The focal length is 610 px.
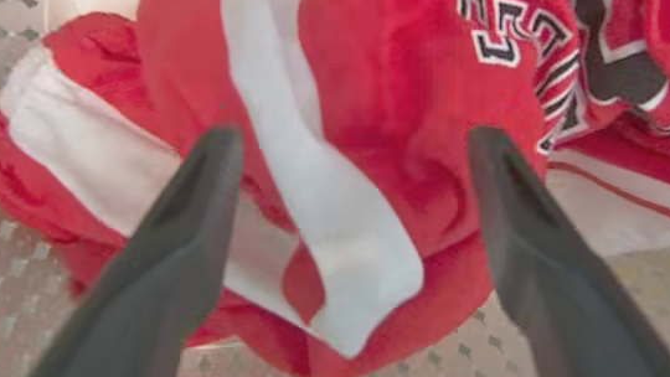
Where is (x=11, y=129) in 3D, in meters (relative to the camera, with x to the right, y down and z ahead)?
(-0.091, -0.017, 0.176)

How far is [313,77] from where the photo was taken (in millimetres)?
138

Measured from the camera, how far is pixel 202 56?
14.3 cm

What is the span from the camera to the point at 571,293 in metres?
0.069

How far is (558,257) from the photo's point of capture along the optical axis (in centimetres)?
7.3

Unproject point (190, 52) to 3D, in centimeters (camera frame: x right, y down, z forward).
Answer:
(-3.5, -3.3, 14.6)

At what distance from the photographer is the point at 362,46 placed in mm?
132

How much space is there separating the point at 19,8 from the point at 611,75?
0.175 meters

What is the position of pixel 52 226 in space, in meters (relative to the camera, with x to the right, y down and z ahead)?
(-0.081, 0.010, 0.183)

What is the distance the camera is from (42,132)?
176mm

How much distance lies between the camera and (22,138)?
0.577 ft

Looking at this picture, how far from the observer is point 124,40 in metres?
0.182

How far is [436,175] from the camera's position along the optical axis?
13.0 cm
